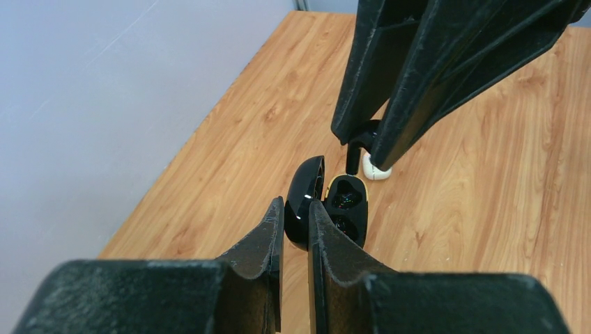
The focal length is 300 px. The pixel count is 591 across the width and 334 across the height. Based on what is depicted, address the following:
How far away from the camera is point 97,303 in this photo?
0.032m

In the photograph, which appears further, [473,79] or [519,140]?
[519,140]

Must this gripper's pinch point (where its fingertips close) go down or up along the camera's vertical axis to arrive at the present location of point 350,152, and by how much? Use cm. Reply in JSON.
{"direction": "up", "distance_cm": 2.5}

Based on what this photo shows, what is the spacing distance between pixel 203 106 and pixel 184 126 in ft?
0.214

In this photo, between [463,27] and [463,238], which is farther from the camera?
[463,238]

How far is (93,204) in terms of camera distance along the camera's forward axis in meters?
0.518

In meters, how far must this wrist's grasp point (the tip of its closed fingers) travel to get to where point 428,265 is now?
0.332

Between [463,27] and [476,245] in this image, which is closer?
[463,27]

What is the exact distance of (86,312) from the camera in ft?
0.102

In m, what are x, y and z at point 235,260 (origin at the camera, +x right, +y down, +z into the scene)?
(-0.017, 0.023, 0.077)

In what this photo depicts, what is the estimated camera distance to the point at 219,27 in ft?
2.122

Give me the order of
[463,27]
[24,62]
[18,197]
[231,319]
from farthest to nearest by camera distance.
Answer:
[18,197] > [24,62] > [463,27] > [231,319]

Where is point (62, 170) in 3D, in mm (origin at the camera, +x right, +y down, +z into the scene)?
(-370, 1, 463)

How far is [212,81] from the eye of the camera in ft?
2.206

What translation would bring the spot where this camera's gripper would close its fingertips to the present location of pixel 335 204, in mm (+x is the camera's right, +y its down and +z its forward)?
(19, 1, 8)

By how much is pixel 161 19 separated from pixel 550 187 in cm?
68.0

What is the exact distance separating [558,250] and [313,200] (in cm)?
41.2

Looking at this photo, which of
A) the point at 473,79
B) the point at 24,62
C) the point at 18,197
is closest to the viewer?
the point at 473,79

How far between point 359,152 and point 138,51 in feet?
1.736

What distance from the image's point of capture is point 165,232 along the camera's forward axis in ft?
1.774

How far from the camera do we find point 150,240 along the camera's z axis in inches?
21.23

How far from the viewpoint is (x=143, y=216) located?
574 mm

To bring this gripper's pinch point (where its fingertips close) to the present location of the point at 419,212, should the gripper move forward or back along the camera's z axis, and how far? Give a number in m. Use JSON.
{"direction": "forward", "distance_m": 0.300}

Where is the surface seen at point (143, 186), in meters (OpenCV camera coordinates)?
(-0.311, 0.034, 0.595)

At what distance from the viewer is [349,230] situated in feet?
0.489

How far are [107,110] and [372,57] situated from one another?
529 millimetres

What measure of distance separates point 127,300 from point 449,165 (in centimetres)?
51.3
